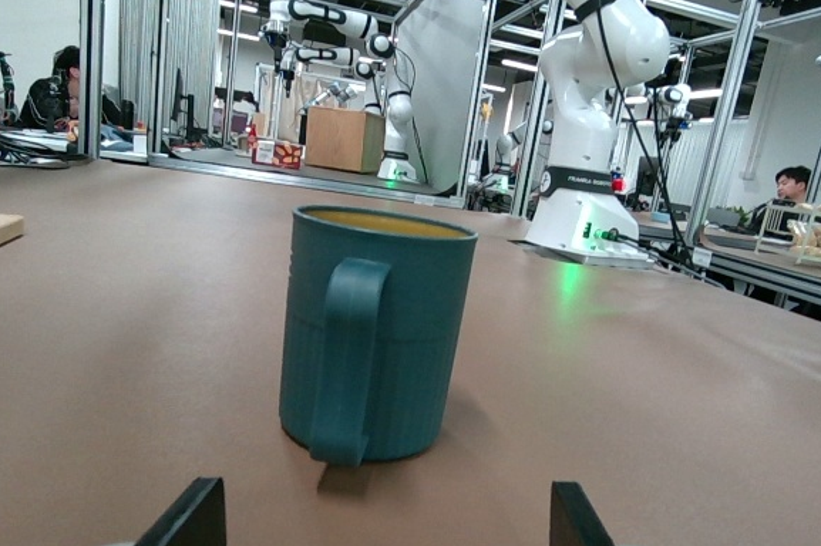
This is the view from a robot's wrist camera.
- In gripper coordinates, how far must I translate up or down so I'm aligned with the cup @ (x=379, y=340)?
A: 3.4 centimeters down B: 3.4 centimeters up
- B
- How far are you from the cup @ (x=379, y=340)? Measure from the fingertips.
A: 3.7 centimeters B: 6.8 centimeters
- B
